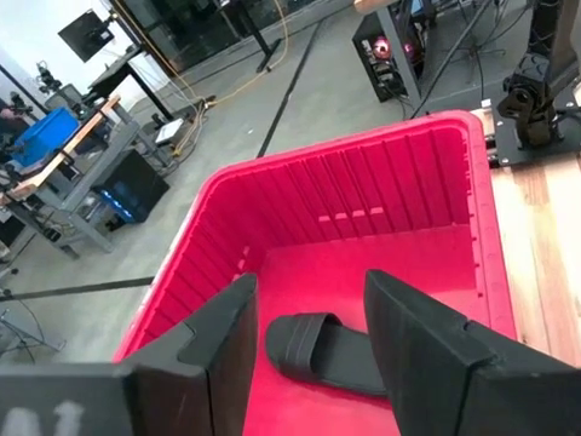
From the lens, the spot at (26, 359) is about 264.0 centimeters away.
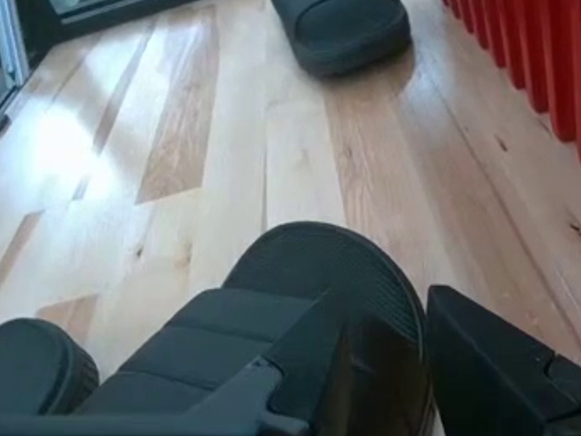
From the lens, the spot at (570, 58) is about 24.3 centimeters away.
